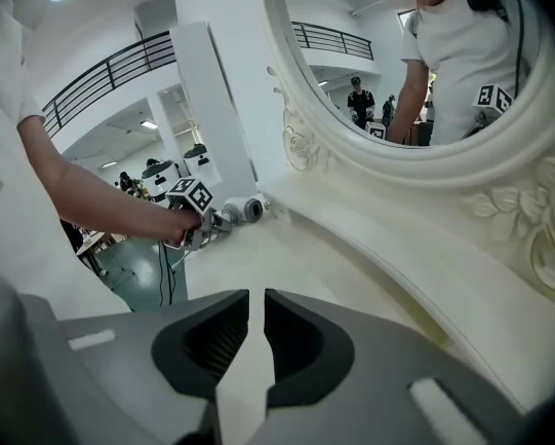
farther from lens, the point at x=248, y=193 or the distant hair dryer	The point at x=248, y=193.
